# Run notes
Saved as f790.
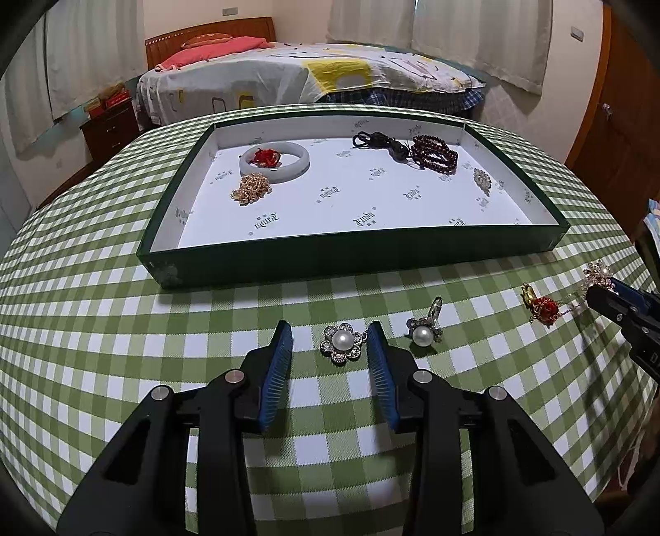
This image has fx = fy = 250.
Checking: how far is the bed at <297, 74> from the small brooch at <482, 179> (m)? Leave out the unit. 0.443
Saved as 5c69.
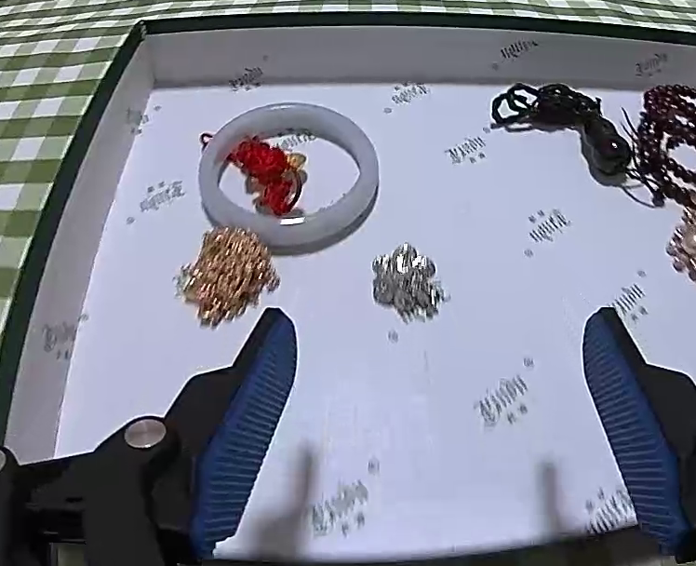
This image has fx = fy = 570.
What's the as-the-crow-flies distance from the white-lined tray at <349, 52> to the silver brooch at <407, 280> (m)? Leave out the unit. 0.118
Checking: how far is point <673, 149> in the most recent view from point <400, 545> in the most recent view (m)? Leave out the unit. 0.207
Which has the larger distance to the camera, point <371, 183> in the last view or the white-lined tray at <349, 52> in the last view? white-lined tray at <349, 52> in the last view
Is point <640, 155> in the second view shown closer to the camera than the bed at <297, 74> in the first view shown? yes
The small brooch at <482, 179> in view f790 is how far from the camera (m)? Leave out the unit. 0.231
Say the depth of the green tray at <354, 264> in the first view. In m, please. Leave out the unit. 0.148
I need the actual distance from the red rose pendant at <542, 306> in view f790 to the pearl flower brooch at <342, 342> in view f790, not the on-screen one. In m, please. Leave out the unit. 0.143
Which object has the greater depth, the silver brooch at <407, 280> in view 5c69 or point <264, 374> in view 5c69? silver brooch at <407, 280> in view 5c69
